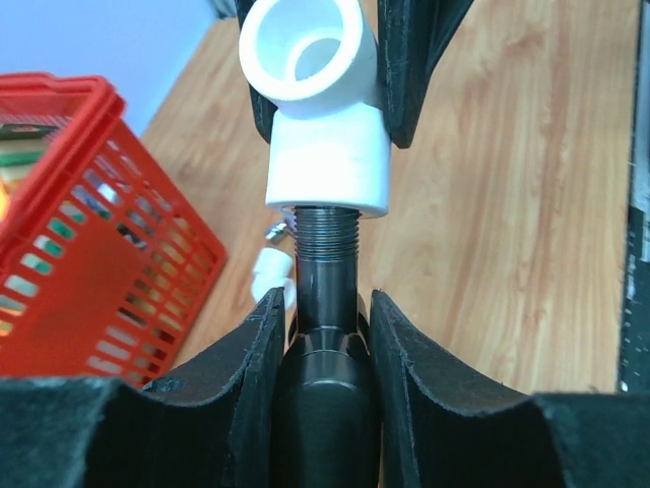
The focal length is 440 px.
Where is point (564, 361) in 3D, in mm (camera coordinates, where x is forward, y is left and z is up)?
(336, -186, -91)

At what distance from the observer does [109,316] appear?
0.390 metres

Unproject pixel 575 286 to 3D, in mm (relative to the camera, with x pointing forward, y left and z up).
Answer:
(360, -209, -35)

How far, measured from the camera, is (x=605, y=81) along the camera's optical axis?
448 mm

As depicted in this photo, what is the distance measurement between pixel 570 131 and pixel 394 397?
0.434 metres

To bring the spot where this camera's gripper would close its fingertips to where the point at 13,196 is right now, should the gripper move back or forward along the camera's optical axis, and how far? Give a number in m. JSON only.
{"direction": "forward", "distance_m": 0.149}

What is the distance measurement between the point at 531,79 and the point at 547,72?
0.060 feet

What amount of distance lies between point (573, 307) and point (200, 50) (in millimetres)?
768

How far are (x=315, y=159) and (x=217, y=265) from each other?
1.354 feet

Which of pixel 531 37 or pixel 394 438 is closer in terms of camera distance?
pixel 394 438

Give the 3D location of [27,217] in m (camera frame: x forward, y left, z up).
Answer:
(0.302, 0.204, 0.018)

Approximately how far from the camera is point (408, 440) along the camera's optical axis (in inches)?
3.24

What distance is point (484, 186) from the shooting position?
0.442m

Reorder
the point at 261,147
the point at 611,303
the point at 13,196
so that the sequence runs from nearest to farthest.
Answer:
1. the point at 13,196
2. the point at 611,303
3. the point at 261,147

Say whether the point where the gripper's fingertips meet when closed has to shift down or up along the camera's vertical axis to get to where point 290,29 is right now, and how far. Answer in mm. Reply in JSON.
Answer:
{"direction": "up", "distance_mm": 77}

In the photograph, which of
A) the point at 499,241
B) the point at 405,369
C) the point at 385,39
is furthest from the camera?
the point at 499,241

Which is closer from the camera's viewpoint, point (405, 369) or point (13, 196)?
point (405, 369)

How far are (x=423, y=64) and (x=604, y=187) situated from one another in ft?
1.129

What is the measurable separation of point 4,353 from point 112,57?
0.572 m

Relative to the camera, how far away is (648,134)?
400 millimetres

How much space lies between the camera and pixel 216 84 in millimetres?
742

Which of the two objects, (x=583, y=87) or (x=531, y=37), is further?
(x=531, y=37)

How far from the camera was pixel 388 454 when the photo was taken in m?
0.109

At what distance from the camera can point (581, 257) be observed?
0.370 meters

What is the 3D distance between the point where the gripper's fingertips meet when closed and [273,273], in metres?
0.306

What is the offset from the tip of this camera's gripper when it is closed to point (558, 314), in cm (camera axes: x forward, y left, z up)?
(20.5, -19.0, -3.9)

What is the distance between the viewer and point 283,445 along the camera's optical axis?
105 mm
